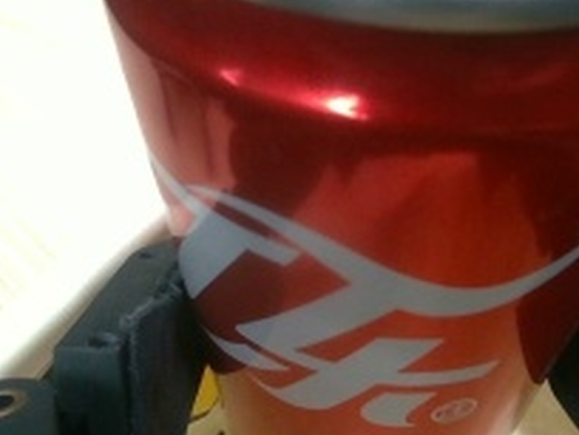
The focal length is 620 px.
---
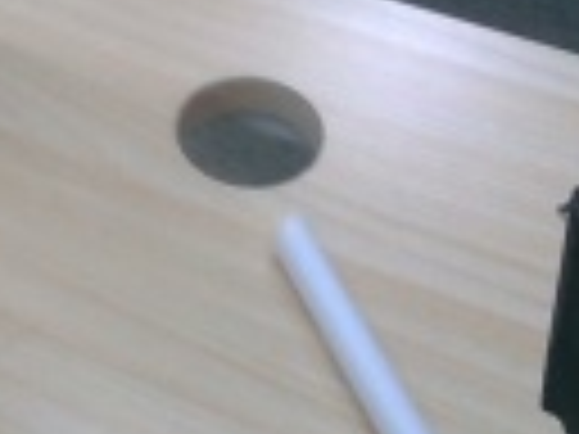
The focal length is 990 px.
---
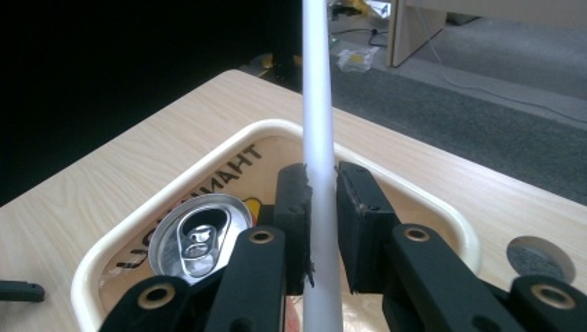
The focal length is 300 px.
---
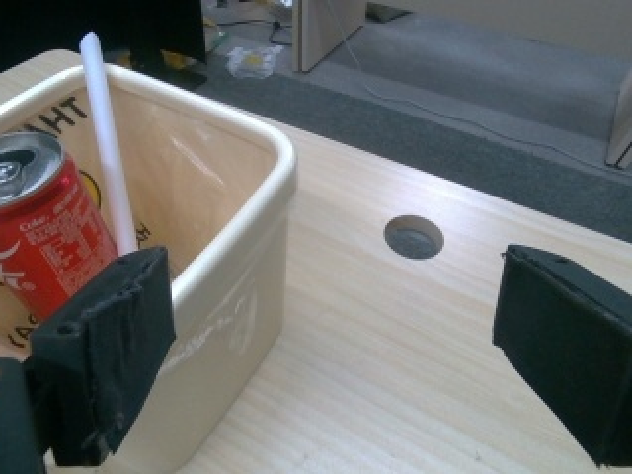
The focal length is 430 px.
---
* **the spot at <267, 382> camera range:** 28 cm.
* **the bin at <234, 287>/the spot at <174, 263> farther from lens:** The spot at <174, 263>.
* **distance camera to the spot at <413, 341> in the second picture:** 29 cm.
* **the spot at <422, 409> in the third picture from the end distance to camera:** 28 cm.
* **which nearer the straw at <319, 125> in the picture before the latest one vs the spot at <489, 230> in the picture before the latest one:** The straw at <319, 125> in the picture before the latest one.
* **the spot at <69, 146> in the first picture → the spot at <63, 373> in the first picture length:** 25 cm.
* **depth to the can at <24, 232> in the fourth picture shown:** 18 cm.
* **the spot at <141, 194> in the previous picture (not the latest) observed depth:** 39 cm.
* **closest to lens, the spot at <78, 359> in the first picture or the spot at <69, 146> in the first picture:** The spot at <78, 359> in the first picture.
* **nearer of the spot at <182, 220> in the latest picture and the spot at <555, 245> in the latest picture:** The spot at <182, 220> in the latest picture.
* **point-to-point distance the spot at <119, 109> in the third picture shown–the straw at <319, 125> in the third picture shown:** 116 cm.
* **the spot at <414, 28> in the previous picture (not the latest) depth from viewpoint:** 163 cm.
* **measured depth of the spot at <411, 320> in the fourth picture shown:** 32 cm.
